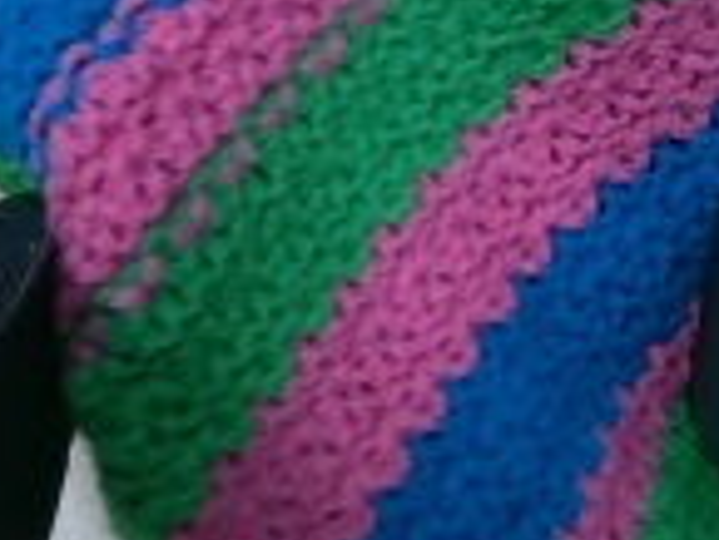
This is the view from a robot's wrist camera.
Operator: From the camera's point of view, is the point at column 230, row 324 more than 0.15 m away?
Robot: no
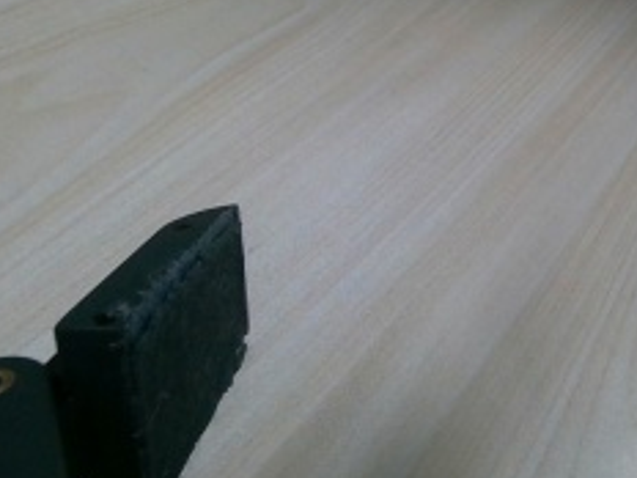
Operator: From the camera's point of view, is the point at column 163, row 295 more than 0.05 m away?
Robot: yes
